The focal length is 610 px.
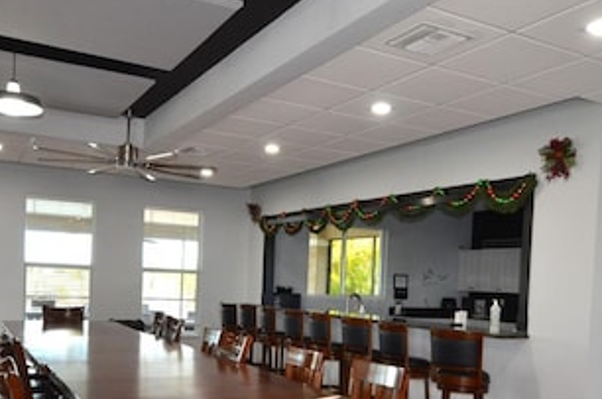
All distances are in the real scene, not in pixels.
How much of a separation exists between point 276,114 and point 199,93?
0.68 meters

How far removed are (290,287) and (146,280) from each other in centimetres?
203

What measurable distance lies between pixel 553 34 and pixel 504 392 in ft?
9.19

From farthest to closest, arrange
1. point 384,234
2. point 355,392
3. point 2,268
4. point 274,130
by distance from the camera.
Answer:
point 384,234 > point 2,268 > point 274,130 > point 355,392

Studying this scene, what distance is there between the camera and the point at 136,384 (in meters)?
2.70

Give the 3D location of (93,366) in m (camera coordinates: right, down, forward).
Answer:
(-1.11, 0.90, 3.16)

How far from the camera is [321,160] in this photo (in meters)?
6.82

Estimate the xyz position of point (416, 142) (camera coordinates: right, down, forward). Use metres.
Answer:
(1.11, -0.52, 6.00)

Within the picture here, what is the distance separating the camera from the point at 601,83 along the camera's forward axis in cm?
397

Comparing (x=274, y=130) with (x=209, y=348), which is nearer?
(x=209, y=348)

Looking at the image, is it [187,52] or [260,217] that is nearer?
[187,52]

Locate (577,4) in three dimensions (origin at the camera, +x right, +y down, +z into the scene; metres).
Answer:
(1.27, -0.88, 2.94)

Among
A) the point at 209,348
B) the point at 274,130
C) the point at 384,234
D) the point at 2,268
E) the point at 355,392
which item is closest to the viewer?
the point at 355,392

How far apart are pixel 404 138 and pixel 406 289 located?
12.7ft

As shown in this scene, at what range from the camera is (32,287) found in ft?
25.1

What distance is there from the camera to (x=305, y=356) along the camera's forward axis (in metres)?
3.30

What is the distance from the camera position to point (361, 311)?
7.41 metres

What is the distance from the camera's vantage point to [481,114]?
190 inches

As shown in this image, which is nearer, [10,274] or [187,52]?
[187,52]

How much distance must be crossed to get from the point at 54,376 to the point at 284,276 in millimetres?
6198

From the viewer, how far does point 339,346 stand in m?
5.82

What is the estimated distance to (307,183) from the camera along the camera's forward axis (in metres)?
7.79

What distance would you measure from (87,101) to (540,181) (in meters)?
4.02
